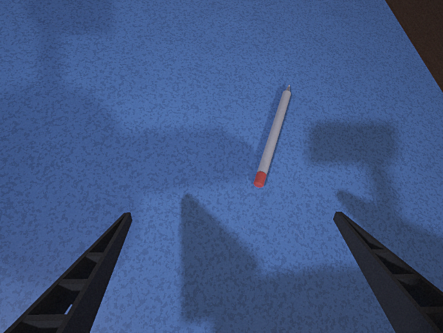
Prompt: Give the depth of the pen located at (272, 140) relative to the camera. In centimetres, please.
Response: Estimated at 16.6 cm.

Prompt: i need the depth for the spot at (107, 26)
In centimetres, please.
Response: Its depth is about 19.9 cm.

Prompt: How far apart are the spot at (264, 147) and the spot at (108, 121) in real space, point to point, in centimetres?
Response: Somewhere around 11.9 cm.

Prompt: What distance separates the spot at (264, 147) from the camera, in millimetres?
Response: Roughly 170 mm.

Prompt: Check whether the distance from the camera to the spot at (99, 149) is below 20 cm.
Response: yes

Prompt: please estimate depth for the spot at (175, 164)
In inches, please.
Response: The camera is 6.0 in from the spot at (175, 164).

